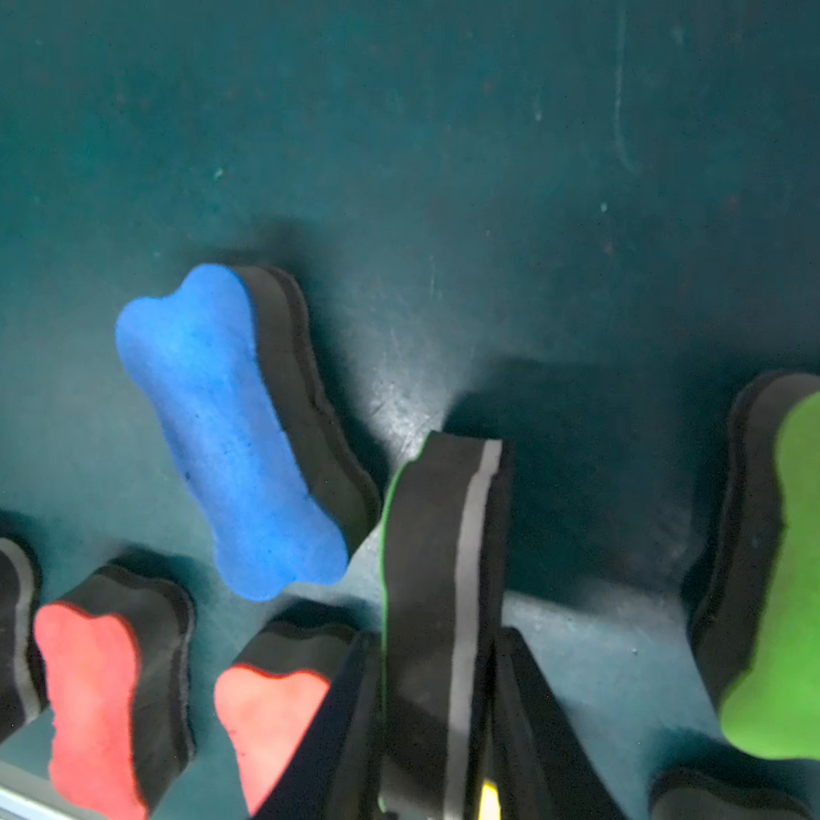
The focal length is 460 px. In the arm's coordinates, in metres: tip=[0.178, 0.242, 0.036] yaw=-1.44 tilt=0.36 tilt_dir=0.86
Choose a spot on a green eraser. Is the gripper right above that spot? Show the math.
Green eraser: at (442, 540)
Going straight down, the gripper lands at: (444, 668)
Gap right in the picture: about 0.001 m
Gap up in the picture: about 0.029 m
Picture right, in the arm's axes = (cos(yaw), sin(yaw)) = (cos(-1.44), sin(-1.44)) = (0.130, -0.991)
Picture up, in the arm's axes = (-sin(yaw), cos(yaw)) = (0.991, 0.130)
Move = gap right * picture right + gap up * picture up = 0.001 * (0.130, -0.991) + 0.029 * (0.991, 0.130) = (0.029, 0.003) m
Target = tip + move = (0.178, 0.242) + (0.029, 0.003) = (0.207, 0.245) m
Distance to move = sqrt(0.029^2 + 0.003^2) = 0.029 m
Lined up (within 0.02 m)? 0.029 >= 0.02, so no
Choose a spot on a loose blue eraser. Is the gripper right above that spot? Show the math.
Loose blue eraser: at (231, 434)
Going straight down, the gripper lands at: (444, 668)
Gap right in the picture: about -0.051 m
Gap up in the picture: about 0.041 m
Picture right, in the arm's axes = (cos(yaw), sin(yaw)) = (cos(-1.44), sin(-1.44)) = (0.130, -0.991)
Picture up, in the arm's axes = (-sin(yaw), cos(yaw)) = (0.991, 0.130)
Move = gap right * picture right + gap up * picture up = -0.051 * (0.130, -0.991) + 0.041 * (0.991, 0.130) = (0.034, 0.056) m
Target = tip + move = (0.178, 0.242) + (0.034, 0.056) = (0.212, 0.298) m
Distance to move = sqrt(0.034^2 + 0.056^2) = 0.066 m
Lined up (within 0.02 m)? 0.066 >= 0.02, so no
